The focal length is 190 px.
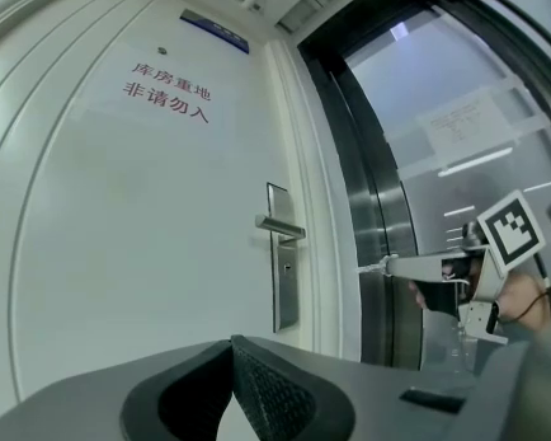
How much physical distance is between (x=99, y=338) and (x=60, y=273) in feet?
0.322

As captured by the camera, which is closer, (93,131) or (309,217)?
(93,131)

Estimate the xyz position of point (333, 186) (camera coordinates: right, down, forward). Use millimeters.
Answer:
(198, -118, 667)

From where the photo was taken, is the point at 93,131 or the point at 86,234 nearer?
the point at 86,234

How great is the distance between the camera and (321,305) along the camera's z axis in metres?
0.427

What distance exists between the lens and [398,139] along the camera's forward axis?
80.4 centimetres

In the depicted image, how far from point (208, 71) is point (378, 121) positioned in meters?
0.798

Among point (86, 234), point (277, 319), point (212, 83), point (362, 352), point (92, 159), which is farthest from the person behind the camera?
point (362, 352)

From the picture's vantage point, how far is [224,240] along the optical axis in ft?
1.082

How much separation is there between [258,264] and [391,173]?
736 mm

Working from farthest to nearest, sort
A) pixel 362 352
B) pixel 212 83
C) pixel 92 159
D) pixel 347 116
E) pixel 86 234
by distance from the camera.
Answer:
pixel 347 116, pixel 362 352, pixel 212 83, pixel 92 159, pixel 86 234

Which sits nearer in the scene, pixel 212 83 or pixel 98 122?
pixel 98 122

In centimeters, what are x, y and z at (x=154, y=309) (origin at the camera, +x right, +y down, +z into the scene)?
(-16.4, 12.2, 21.0)

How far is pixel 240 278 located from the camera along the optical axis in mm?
331

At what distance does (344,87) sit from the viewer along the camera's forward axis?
103.1cm

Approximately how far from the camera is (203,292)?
0.893ft

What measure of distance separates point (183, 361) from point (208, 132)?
1.366ft

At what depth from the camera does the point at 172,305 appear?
0.230 metres

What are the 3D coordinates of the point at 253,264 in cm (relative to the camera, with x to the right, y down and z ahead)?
(-4.2, 8.6, 36.2)

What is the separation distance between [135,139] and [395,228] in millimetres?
863

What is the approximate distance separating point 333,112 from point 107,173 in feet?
3.367

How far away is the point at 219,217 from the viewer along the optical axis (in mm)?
336

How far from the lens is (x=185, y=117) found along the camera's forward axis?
348mm
